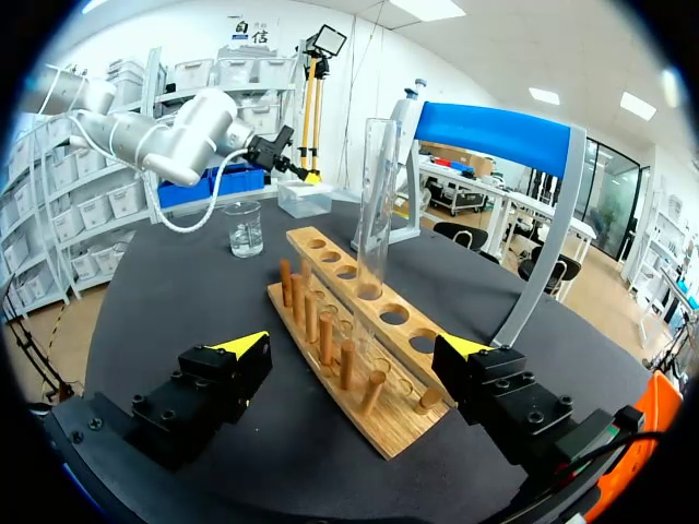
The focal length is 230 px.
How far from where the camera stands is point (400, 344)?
135 millimetres

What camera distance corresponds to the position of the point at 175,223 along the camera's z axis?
473mm

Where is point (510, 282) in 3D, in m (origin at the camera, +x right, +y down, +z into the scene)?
(0.286, 0.050, 0.350)

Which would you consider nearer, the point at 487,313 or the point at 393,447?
the point at 393,447

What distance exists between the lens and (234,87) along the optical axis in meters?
1.148

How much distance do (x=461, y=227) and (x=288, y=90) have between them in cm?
158.1

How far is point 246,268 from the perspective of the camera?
1.113 ft

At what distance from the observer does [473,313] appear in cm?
27.9

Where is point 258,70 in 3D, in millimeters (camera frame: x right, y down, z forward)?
(-727, -1397, 1212)

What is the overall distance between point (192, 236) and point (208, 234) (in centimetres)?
3.9

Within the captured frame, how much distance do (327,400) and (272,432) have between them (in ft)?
0.192

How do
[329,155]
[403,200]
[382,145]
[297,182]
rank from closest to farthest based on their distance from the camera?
[382,145]
[297,182]
[403,200]
[329,155]

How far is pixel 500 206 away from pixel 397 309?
1754mm

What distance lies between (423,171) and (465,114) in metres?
1.832

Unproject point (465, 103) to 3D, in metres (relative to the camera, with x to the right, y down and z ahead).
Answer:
(2.141, -2.911, 3.336)

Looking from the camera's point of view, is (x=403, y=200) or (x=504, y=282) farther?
(x=403, y=200)

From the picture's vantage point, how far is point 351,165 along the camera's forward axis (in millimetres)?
2695

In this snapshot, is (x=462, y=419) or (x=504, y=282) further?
(x=504, y=282)

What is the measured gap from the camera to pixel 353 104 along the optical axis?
7.511 ft

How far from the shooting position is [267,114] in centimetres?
135.7

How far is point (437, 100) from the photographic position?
2959 millimetres

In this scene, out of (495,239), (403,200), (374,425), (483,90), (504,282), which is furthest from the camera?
(483,90)

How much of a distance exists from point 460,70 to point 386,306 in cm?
478.4
